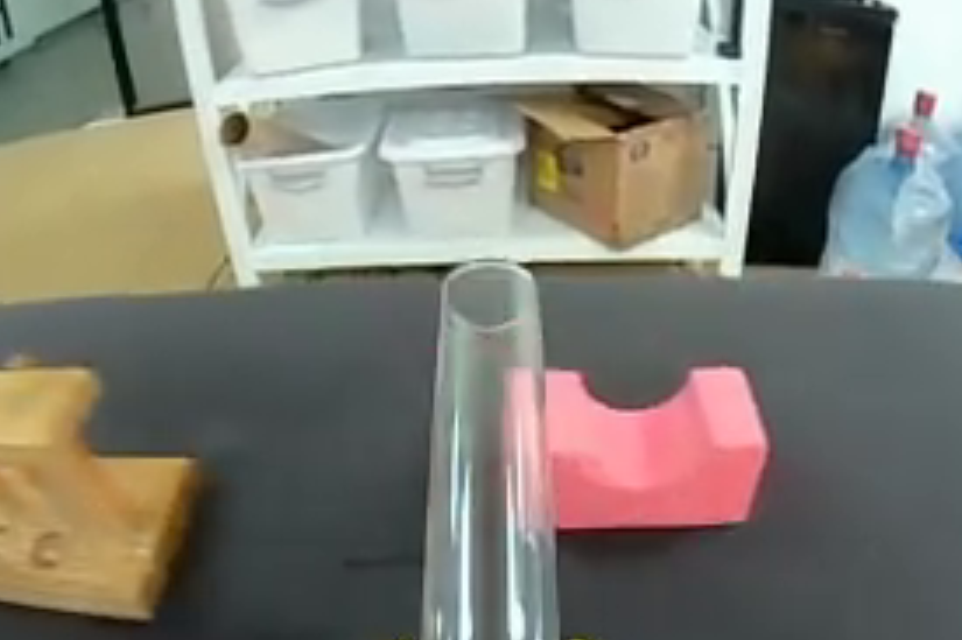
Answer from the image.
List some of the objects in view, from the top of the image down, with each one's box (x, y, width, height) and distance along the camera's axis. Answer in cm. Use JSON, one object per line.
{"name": "white metal shelf", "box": [210, 49, 528, 63], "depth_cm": 134.3}
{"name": "brown cardboard box", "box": [521, 87, 193, 161], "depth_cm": 143.3}
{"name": "white plastic storage bin", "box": [381, 101, 144, 137], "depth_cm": 147.7}
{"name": "white plastic storage bin", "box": [238, 129, 143, 116], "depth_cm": 154.6}
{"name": "white metal shelf", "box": [248, 199, 476, 74], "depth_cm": 161.3}
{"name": "pink plastic holder", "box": [546, 367, 220, 165], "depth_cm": 24.0}

